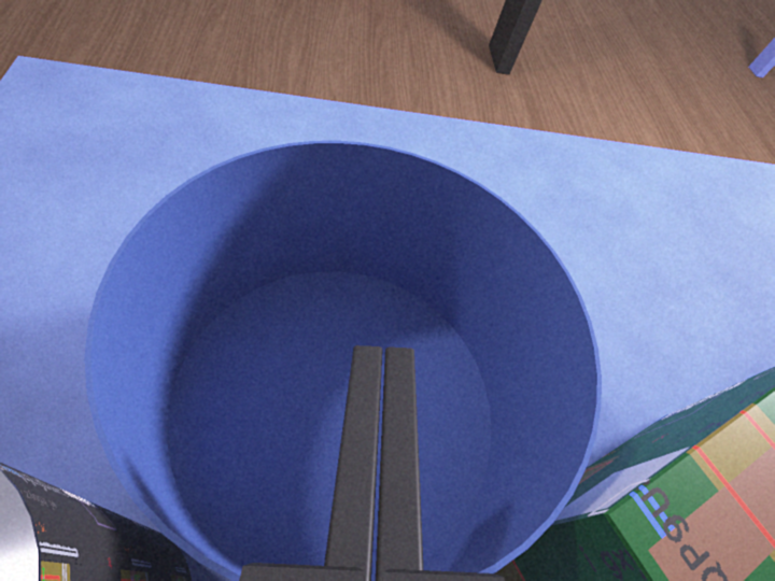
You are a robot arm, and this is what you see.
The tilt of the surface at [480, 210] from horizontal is 90°.
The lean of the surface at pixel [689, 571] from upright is 90°.
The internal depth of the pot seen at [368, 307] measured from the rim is 8.7 centimetres.
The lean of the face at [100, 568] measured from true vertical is 0°.
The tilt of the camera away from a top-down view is 35°.
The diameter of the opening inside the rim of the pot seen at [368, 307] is 15.1 centimetres.
